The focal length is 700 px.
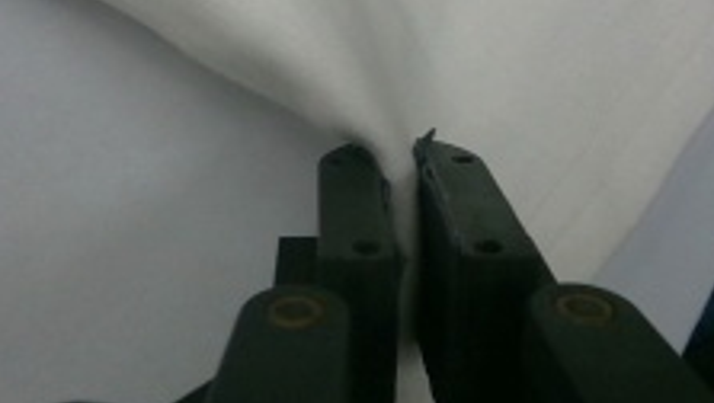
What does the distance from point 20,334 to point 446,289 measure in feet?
0.222

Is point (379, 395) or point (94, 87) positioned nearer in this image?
point (379, 395)

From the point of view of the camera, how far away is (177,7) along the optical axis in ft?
0.311

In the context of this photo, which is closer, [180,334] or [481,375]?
[481,375]

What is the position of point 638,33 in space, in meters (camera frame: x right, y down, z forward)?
(0.057, -0.034, 0.140)

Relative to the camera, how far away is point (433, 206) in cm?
8.9

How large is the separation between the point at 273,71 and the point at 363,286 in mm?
35

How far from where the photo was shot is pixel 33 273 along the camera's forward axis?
10.7 cm

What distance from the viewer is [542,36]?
0.124m

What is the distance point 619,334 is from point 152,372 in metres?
0.073

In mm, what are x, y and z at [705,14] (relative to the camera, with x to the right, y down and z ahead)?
(73, -39, 145)

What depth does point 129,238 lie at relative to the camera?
112 mm

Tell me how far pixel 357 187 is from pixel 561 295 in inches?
1.14

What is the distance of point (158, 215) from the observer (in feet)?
0.371

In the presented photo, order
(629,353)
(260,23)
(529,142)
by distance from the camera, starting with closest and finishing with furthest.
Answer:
(629,353) < (260,23) < (529,142)

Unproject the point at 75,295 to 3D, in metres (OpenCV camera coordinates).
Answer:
(-0.044, 0.015, 0.109)

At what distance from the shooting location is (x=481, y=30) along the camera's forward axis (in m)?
0.118

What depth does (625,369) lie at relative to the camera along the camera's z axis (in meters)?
0.064

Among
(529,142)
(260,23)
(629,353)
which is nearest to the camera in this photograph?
(629,353)

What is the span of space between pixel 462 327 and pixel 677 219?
80 millimetres

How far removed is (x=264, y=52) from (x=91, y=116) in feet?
0.116

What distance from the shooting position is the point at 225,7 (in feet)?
0.308
